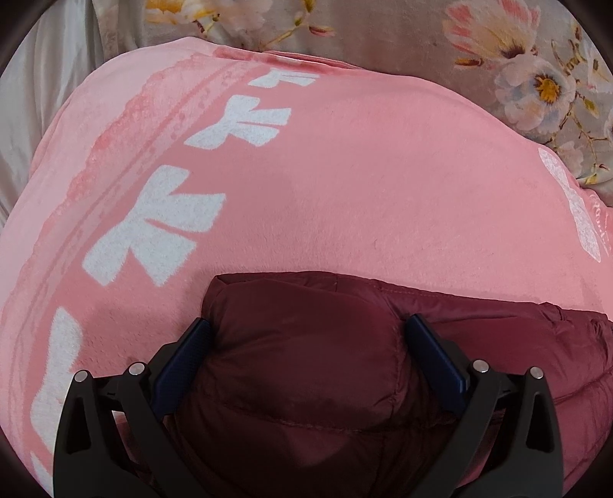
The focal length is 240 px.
depth check: the spot at column 124, row 295 vs the spot at column 351, row 133, which is farther
1. the spot at column 351, row 133
2. the spot at column 124, row 295
=> 1.
Need depth of the spot at column 374, row 302 from the camera.
1. 759 millimetres
2. 217 millimetres
3. 116 millimetres
4. 406 millimetres
=> 3.
Which is at a greater distance from the camera, the spot at column 200, row 355 or the spot at column 423, row 63?
1. the spot at column 423, row 63
2. the spot at column 200, row 355
=> 1.
From where this photo was taken, how far away is the spot at column 157, row 250?
1. 63 millimetres
2. 132 millimetres
=> 2.
depth from camera for the spot at column 469, row 321
1. 79 millimetres
2. 169 millimetres
3. 54 millimetres
4. 116 millimetres
=> 4.
